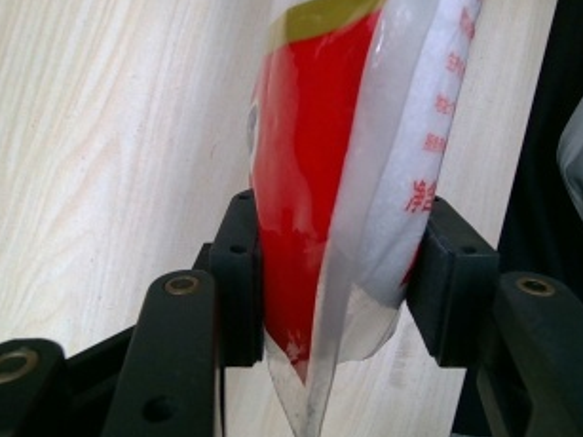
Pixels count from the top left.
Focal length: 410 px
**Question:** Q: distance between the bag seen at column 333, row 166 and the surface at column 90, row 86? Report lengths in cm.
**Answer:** My estimate is 23.9 cm.

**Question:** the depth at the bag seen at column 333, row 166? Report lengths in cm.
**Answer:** That's 6.8 cm.

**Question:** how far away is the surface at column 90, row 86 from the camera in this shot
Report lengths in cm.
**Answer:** That's 25.5 cm.

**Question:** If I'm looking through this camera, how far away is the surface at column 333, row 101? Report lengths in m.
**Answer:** The depth is 0.066 m.

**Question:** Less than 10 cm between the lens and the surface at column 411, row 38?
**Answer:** Yes.

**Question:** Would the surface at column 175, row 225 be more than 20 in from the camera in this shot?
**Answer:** No.

